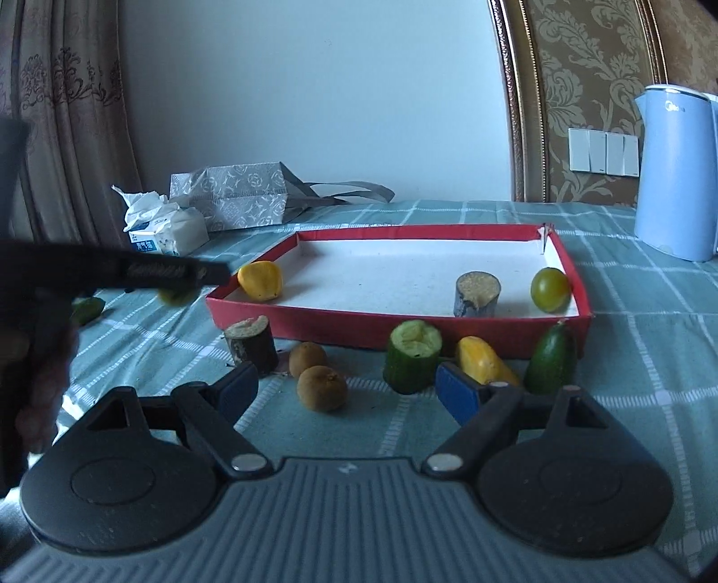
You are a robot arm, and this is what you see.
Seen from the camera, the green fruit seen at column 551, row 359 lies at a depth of 163 mm.
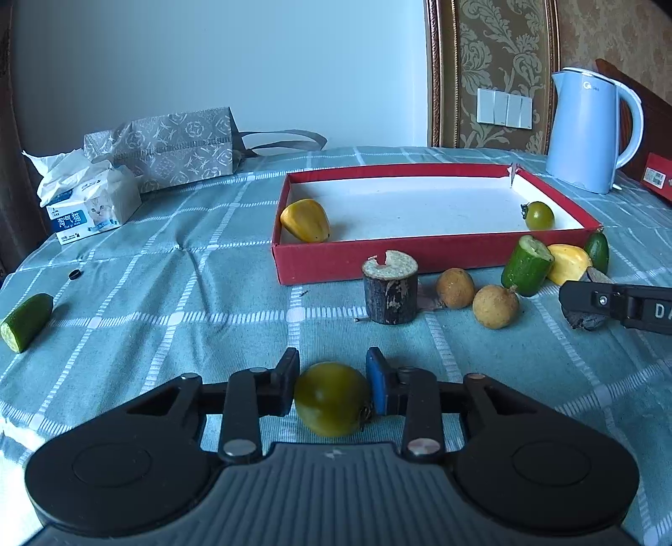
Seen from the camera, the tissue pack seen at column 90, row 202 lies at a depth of 328 mm.
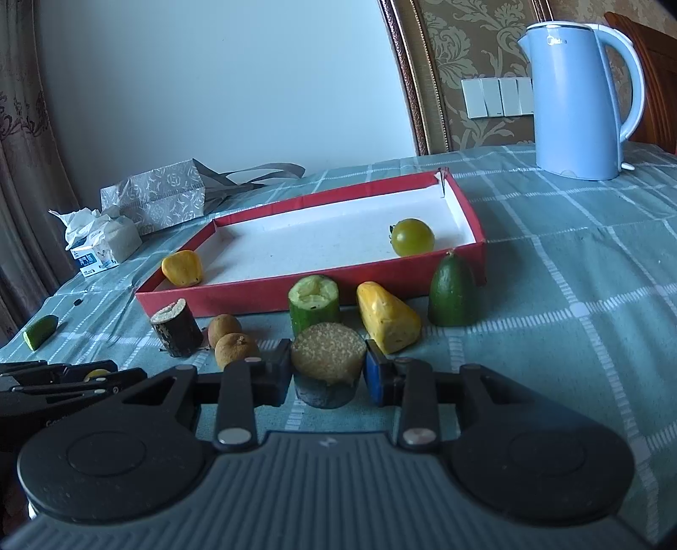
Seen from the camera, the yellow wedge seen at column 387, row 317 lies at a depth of 171 mm.
